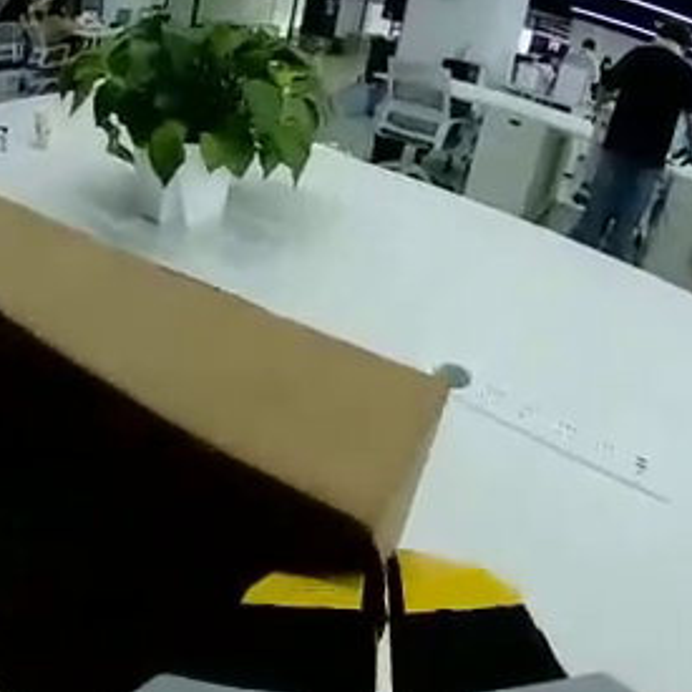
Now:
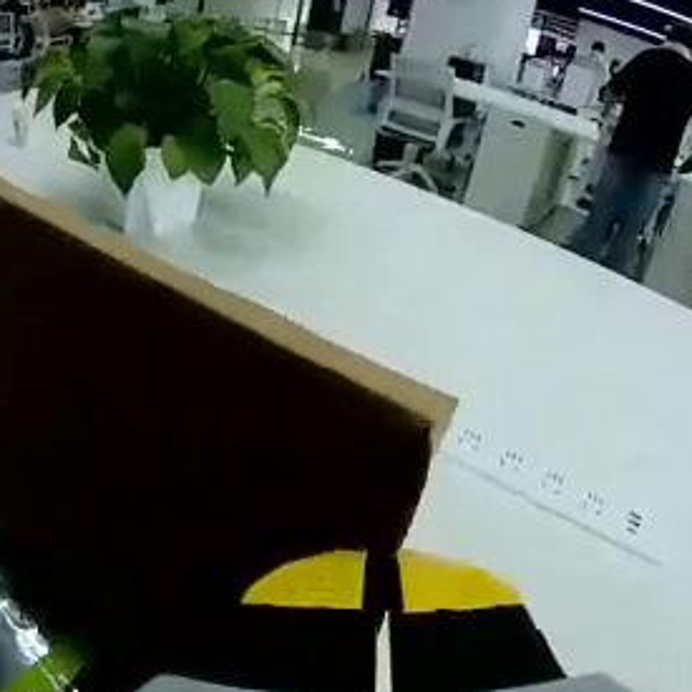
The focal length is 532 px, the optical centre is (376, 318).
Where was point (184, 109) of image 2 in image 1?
[215, 109]
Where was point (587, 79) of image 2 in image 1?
[579, 77]
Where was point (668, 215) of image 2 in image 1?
[662, 209]
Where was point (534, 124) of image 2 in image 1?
[530, 122]
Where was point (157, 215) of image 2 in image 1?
[188, 207]
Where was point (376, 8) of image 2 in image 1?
[369, 12]
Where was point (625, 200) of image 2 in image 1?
[620, 195]
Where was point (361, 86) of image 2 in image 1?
[357, 89]
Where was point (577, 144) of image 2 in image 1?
[572, 141]
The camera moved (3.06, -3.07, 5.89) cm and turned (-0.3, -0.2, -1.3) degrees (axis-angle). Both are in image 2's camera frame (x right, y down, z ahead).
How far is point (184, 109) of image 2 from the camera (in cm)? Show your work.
Same point in image 1: (215, 109)
Lens distortion: too large to triangulate
Depth ~ 54.2 cm
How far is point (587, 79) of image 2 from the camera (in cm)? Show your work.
Same point in image 1: (579, 77)
Lens distortion: too large to triangulate
Depth ~ 479.3 cm
